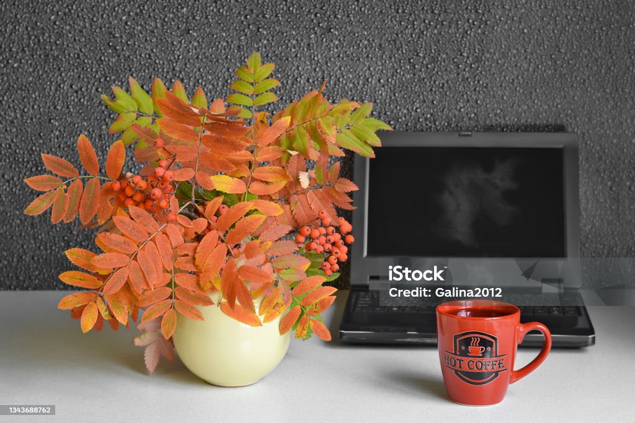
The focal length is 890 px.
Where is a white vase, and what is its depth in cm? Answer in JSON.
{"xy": [229, 347], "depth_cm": 88.1}
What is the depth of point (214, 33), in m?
1.275
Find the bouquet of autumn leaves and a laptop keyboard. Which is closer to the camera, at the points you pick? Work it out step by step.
Bouquet of autumn leaves: pixel (210, 208), depth: about 84.1 cm
Laptop keyboard: pixel (374, 306), depth: about 109.2 cm
Compare the depths: 84.1 < 109.2
Closer: bouquet of autumn leaves
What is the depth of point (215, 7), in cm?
127.2
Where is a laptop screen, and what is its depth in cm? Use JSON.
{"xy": [467, 202], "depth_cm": 121.5}
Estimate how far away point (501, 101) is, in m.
1.266
